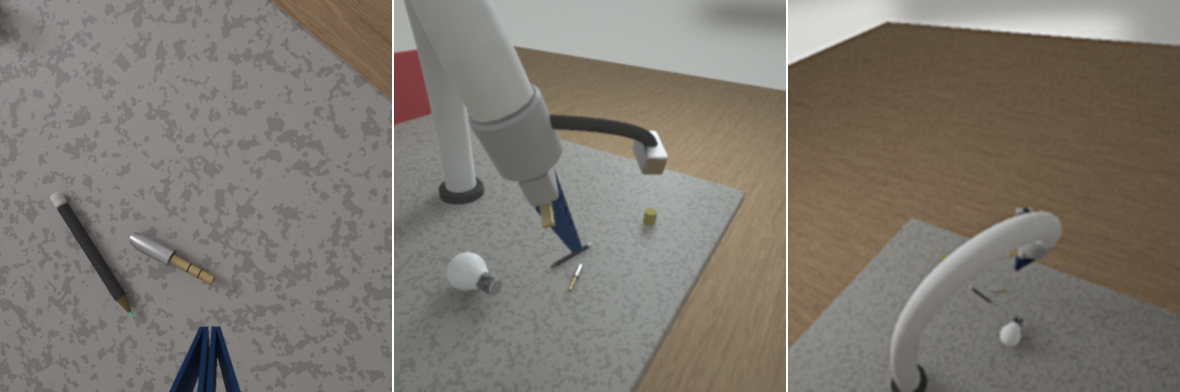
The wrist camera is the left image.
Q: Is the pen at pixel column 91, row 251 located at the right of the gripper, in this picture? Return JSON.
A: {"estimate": false}
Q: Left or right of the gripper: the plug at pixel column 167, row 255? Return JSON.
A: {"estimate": "left"}
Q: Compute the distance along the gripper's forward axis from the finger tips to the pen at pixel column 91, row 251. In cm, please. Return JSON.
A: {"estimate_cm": 11.5}
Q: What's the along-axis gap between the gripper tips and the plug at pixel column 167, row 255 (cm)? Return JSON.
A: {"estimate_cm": 9.9}
